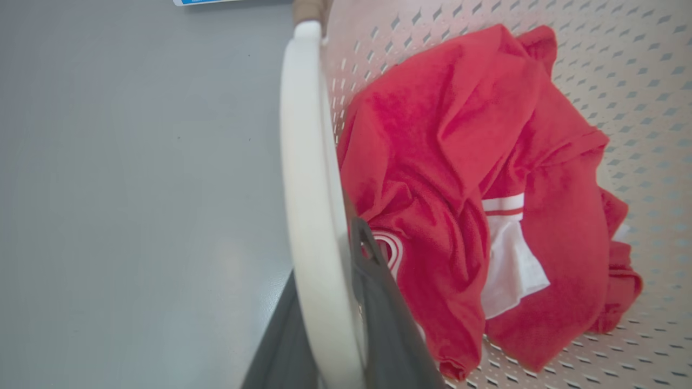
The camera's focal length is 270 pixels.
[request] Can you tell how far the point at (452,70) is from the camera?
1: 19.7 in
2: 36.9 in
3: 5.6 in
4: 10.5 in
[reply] 3: 5.6 in
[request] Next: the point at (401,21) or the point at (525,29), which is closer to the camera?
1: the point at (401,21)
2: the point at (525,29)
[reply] 1: the point at (401,21)
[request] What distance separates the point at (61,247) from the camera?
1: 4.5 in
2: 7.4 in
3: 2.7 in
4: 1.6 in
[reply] 2: 7.4 in
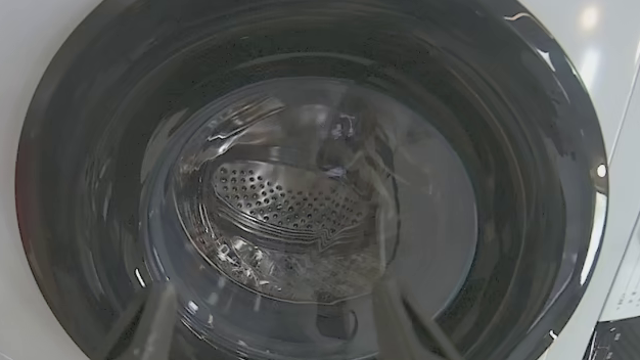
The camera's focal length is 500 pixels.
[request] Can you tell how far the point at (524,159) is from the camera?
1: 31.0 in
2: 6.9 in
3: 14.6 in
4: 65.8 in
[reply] 3: 14.6 in
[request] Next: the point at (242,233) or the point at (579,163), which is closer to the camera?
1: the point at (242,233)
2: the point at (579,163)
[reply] 2: the point at (579,163)
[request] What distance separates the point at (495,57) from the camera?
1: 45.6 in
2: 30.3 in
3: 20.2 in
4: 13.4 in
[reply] 4: 13.4 in
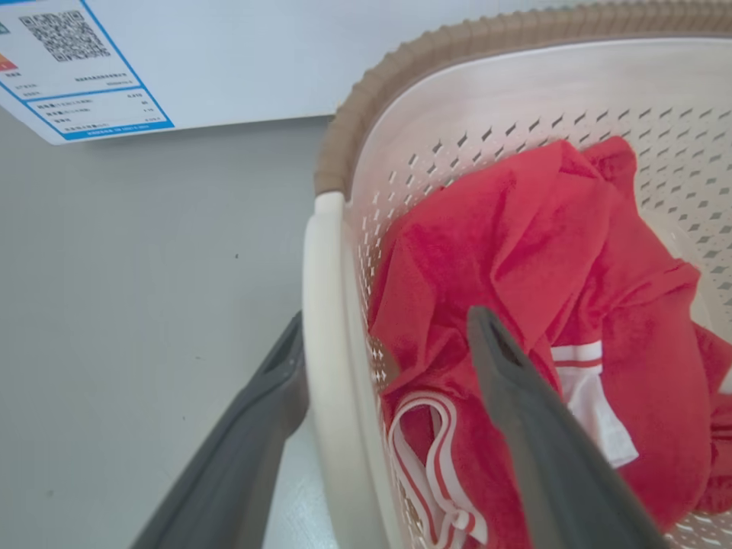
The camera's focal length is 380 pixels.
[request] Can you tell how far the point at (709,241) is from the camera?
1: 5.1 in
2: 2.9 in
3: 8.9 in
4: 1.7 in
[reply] 3: 8.9 in
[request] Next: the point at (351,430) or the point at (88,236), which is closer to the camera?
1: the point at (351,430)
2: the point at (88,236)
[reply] 1: the point at (351,430)
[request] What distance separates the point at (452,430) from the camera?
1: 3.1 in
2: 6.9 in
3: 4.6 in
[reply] 2: 6.9 in
